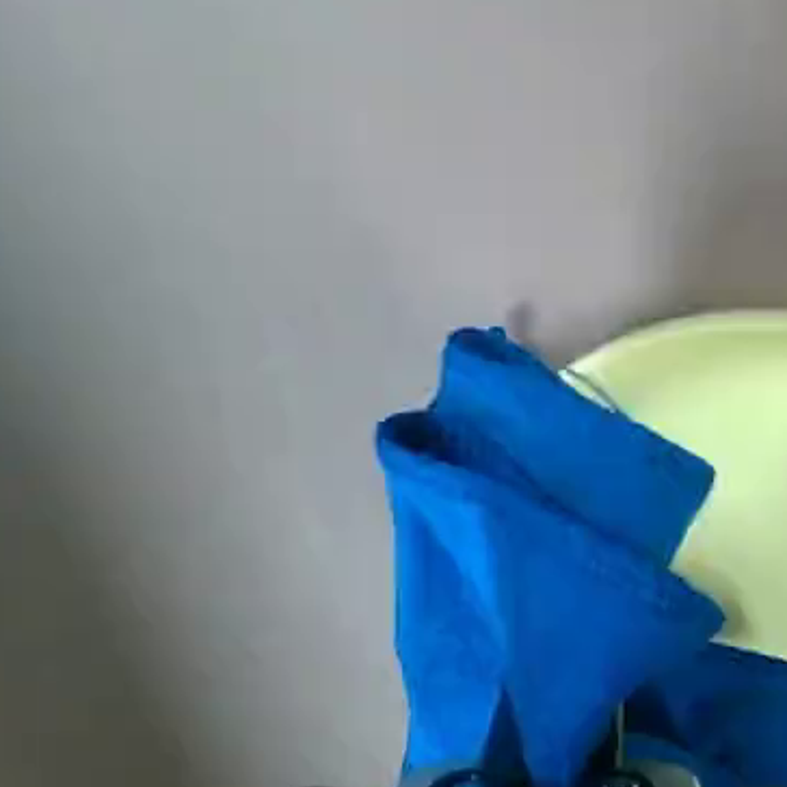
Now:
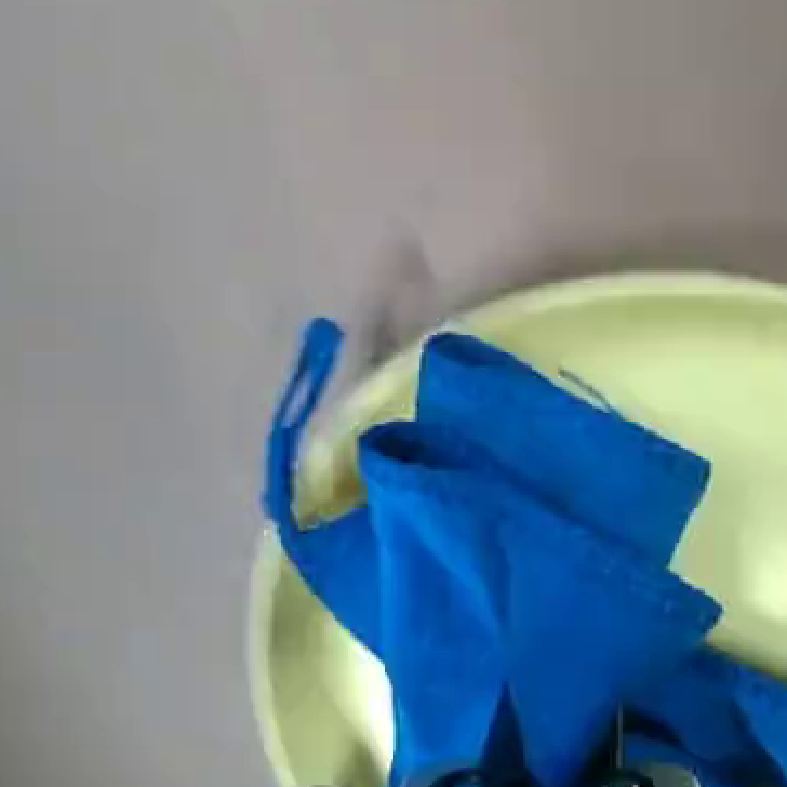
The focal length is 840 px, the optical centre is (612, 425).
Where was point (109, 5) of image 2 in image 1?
[320, 27]
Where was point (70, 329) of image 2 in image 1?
[270, 294]
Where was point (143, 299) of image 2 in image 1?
[332, 271]
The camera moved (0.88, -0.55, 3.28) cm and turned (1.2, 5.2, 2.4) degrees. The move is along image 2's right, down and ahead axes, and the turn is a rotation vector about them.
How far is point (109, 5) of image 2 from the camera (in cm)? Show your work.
Match in image 1: (320, 27)
Lens distortion: small
With the camera's turn undone = (320, 27) rotated by (-1.2, -5.2, -2.4) degrees = (218, 48)
Disparity in x = 218 - 109 = 109 px
Pixels from centre = 218 - 612 = -394 px
Depth = (focal length * move right - pixels from centre * move ahead) / disparity = (840 * 0.88 - (-394) * 3.28) / 109 = (739.2 - (-1292.32)) / 109 = 2031.52 / 109 = 18.6 cm
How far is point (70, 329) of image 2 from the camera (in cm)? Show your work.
Match in image 1: (270, 294)
Lens distortion: small
With the camera's turn undone = (270, 294) rotated by (-1.2, -5.2, -2.4) degrees = (174, 323)
Disparity in x = 174 - 70 = 104 px
Pixels from centre = 174 - 612 = -438 px
Depth = (focal length * move right - pixels from centre * move ahead) / disparity = (840 * 0.88 - (-438) * 3.28) / 104 = (739.2 - (-1436.64)) / 104 = 2175.84 / 104 = 20.9 cm
